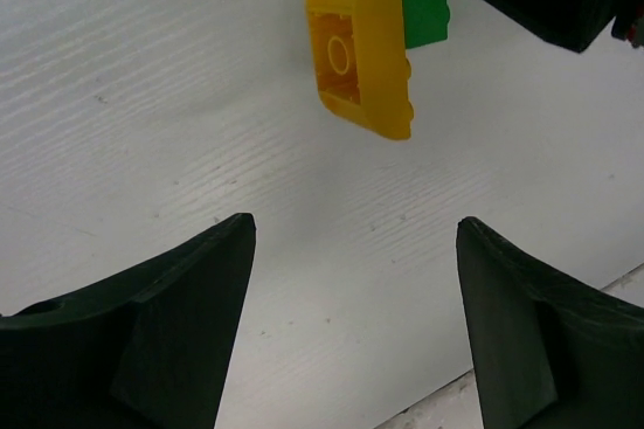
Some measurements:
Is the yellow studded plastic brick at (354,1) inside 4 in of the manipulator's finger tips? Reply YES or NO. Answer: YES
